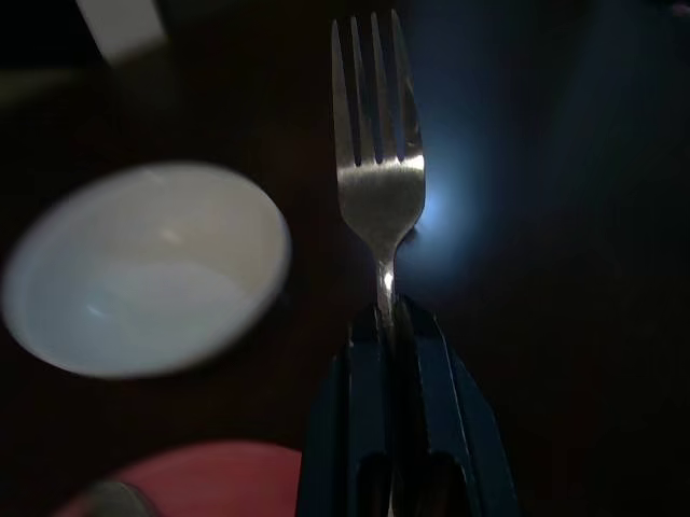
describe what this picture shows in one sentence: A dark gripper holds a silver fork with its tines up, with a blurry white bowl to the left and part of a red round object at the bottom left, all over a dark surface.
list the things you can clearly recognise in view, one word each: fork, bowl, gripper
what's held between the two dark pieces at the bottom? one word Fork
Looking at this photo, what's the depth of pixel (452, 102)? Answer in a sentence. In camera coordinates, pixel (452, 102) has a depth of 16.7 in.
How far is the silver fork at (382, 196) from me, looking through this camera? Answer in a sentence. The silver fork at (382, 196) has a depth from the camera of 4.7 in.
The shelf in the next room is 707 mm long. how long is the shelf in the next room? The shelf in the next room is 707 mm long.
